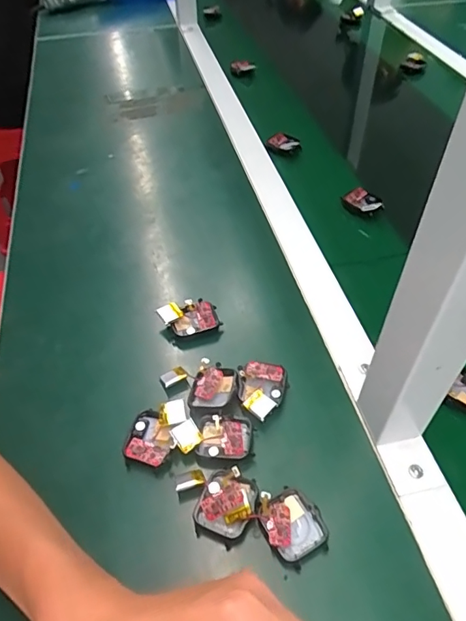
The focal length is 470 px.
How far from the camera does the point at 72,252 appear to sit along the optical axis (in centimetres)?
52.0

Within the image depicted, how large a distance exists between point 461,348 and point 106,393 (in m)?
0.277

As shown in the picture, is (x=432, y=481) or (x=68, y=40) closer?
(x=432, y=481)

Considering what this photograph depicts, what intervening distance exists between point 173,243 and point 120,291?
99 mm

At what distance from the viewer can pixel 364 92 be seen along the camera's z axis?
3.897 ft

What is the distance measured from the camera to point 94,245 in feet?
1.743

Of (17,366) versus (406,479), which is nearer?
(406,479)

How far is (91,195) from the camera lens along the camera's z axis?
1.988ft

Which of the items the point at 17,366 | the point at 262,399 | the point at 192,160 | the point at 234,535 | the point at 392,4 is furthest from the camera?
the point at 392,4

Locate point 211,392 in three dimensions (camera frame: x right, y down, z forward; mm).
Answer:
(-18, 68, 383)

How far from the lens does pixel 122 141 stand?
26.68 inches

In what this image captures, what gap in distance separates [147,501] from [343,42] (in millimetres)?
1544

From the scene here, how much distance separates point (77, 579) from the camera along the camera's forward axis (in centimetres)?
25.1

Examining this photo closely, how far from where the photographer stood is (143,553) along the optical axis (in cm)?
31.9

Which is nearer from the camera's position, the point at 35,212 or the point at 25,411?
the point at 25,411

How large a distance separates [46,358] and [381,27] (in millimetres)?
1085

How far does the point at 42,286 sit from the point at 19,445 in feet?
0.606

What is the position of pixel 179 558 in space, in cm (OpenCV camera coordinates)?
(-3.7, 17.0, 31.6)

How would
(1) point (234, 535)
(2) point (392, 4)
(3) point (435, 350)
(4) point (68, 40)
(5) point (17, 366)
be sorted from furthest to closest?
(2) point (392, 4), (4) point (68, 40), (5) point (17, 366), (1) point (234, 535), (3) point (435, 350)

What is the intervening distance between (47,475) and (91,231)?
0.297 m

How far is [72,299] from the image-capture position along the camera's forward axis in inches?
18.13

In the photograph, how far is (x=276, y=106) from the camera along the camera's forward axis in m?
0.859

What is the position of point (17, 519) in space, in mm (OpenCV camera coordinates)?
(-127, 124, 273)
